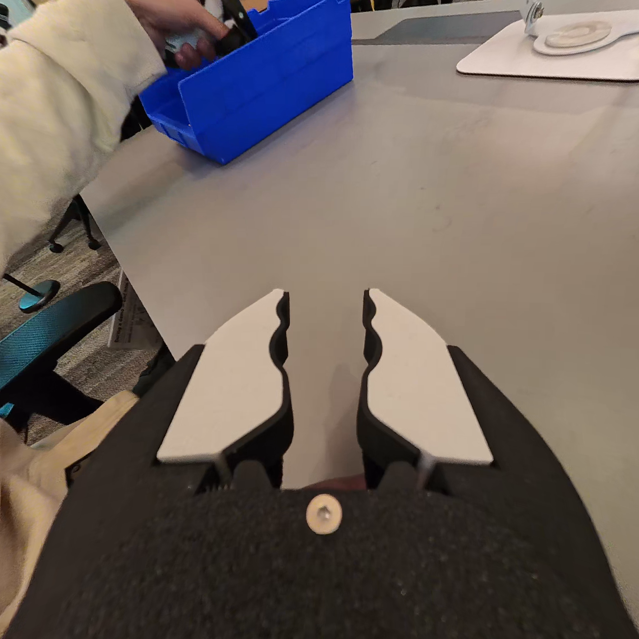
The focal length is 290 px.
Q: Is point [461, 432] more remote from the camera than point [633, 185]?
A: No.
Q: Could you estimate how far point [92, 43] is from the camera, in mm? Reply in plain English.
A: The range from the camera to point [92, 43] is 299 millimeters.
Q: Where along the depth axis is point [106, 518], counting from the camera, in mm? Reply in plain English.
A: The distance from the camera to point [106, 518] is 54 millimeters.
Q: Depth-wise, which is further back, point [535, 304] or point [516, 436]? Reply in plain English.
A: In terms of distance to the camera, between point [535, 304] and point [516, 436] the larger belongs to point [535, 304].
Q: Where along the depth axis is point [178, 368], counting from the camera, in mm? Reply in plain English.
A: Measured from the camera, point [178, 368] is 85 millimeters away.
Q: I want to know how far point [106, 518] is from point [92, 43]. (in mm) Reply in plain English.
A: The distance from point [106, 518] to point [92, 43] is 447 millimeters.
